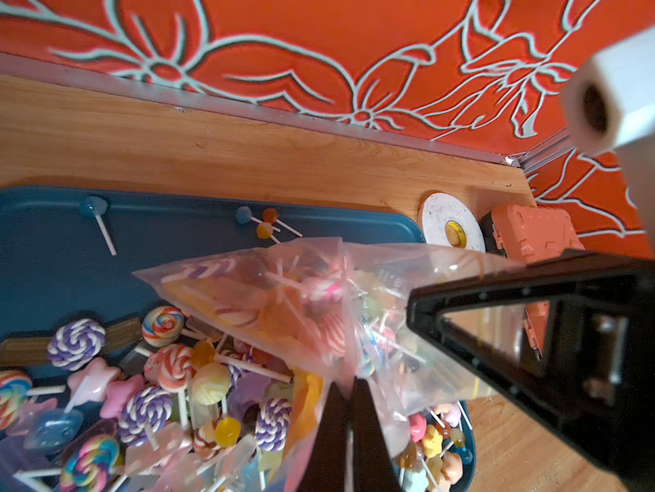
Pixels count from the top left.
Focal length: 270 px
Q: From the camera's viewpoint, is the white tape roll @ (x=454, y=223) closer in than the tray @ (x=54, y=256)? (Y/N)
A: N
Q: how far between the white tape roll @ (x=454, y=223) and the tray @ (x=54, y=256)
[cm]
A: 41.0 cm
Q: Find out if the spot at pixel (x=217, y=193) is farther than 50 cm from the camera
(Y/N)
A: N
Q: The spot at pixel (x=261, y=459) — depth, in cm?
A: 17.0 cm
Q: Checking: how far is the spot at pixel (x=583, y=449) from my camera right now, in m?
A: 0.102 m
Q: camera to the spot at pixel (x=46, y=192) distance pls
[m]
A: 0.199 m
